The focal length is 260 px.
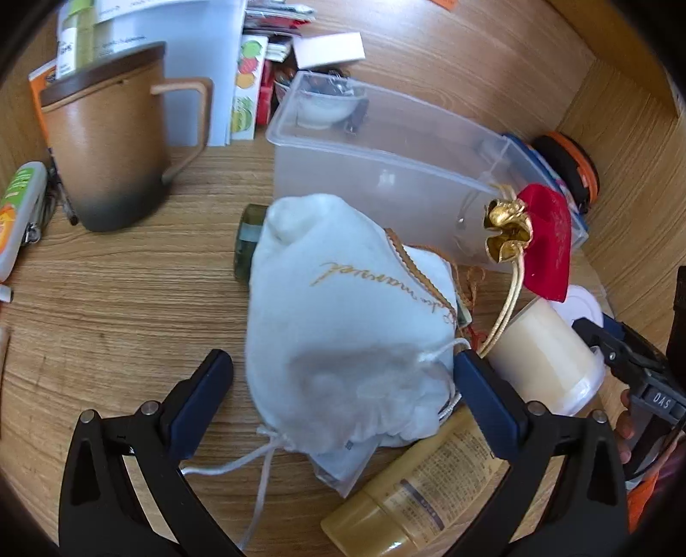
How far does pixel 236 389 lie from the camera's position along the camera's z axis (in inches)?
4.23

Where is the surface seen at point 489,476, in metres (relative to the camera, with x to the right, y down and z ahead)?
(0.069, 0.094, 0.083)

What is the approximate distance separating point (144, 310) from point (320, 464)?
0.118 meters

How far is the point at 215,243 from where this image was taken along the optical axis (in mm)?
150

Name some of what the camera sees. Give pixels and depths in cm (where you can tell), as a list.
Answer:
- cream jar [545, 356]: 10.5 cm
- red pouch [549, 244]: 10.9 cm
- clear plastic bin [386, 172]
- green glass bottle [249, 240]
- yellow tube [420, 484]: 7.8 cm
- white drawstring pouch [343, 317]: 9.0 cm

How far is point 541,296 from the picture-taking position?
124 millimetres

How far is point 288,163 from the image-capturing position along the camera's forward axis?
0.112 m

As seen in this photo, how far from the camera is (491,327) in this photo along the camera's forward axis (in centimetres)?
16.8

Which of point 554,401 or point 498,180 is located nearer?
point 554,401

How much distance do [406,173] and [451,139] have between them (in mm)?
188

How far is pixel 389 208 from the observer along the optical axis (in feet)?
0.463

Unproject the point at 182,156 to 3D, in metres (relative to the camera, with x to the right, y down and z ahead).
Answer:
(-0.148, -0.112, 0.192)

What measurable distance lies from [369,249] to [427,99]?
35.7cm

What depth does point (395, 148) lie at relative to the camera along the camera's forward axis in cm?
26.0

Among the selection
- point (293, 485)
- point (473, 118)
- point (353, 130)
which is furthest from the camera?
point (473, 118)

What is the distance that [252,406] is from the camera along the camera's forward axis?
0.105 meters

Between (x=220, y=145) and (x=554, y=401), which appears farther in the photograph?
(x=220, y=145)

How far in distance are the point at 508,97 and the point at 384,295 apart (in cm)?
46.0
